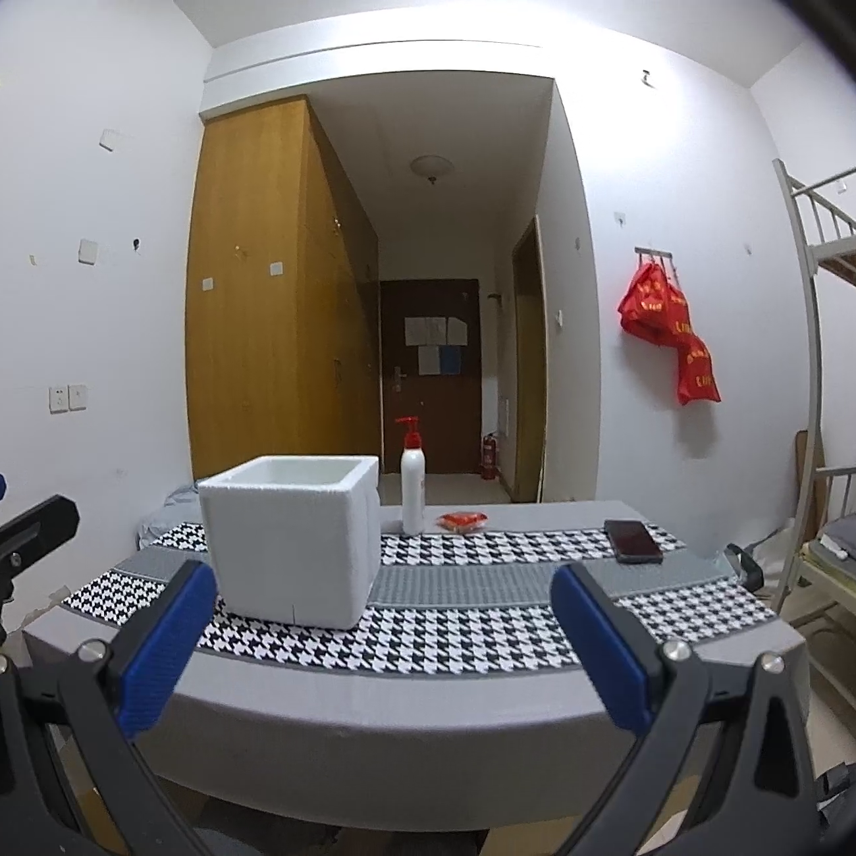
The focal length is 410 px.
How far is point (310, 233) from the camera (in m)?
1.76
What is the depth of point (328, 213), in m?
2.07
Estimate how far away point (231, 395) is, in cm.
175.7
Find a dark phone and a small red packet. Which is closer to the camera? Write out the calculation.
Dark phone: pixel (632, 542), depth ≈ 54.9 cm
Small red packet: pixel (460, 521), depth ≈ 68.5 cm
Depths: 54.9 < 68.5
Answer: dark phone
